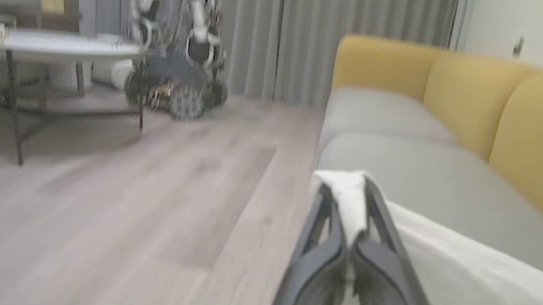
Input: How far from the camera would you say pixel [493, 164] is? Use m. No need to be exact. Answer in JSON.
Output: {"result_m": 1.30}
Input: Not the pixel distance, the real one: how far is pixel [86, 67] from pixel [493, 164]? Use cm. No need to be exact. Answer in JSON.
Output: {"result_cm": 280}
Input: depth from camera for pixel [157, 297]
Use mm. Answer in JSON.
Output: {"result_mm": 1057}
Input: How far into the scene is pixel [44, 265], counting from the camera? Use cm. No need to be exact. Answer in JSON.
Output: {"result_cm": 115}
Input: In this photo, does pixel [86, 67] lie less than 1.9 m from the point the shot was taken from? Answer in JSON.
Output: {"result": false}
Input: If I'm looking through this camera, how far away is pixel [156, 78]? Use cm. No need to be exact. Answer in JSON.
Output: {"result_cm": 283}
